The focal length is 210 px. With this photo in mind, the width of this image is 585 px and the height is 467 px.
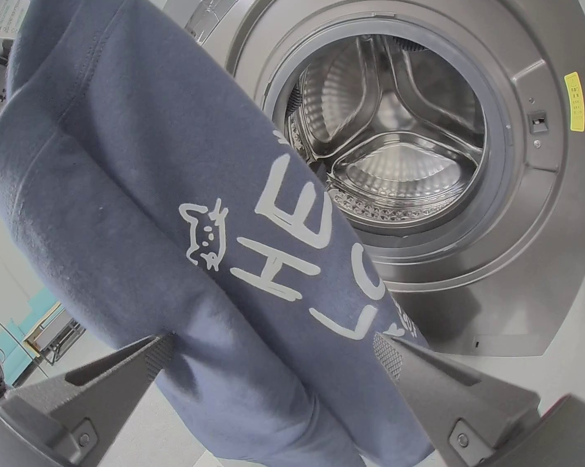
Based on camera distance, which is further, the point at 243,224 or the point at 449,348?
the point at 449,348

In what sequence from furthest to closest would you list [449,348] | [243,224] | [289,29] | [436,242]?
[449,348] > [436,242] > [289,29] > [243,224]

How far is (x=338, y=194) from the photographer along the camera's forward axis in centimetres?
60.2

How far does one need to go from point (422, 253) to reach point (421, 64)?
0.377m

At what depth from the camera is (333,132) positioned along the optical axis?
542 millimetres

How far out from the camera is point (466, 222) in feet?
0.741

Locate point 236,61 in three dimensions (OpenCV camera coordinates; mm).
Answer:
(-71, -236, 236)

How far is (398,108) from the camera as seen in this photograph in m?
0.410

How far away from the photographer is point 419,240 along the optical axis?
298mm

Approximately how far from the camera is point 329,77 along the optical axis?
443 mm

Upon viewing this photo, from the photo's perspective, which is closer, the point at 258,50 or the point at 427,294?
the point at 258,50

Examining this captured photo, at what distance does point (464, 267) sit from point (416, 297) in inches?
4.08

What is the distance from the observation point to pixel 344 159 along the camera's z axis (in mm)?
574

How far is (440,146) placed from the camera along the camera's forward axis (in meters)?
0.421

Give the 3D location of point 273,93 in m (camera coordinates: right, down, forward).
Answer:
(-0.021, -0.181, 0.243)

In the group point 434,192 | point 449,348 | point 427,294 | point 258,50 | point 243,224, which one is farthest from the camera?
point 434,192

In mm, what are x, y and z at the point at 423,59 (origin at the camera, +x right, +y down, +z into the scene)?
(275, -344, 320)

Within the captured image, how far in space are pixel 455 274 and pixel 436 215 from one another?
96mm

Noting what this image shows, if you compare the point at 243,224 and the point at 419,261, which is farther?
the point at 419,261

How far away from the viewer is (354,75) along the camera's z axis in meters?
0.411

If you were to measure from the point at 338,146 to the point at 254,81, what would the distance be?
14.13 inches

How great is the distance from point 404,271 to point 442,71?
0.404 meters

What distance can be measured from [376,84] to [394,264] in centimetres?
37.4
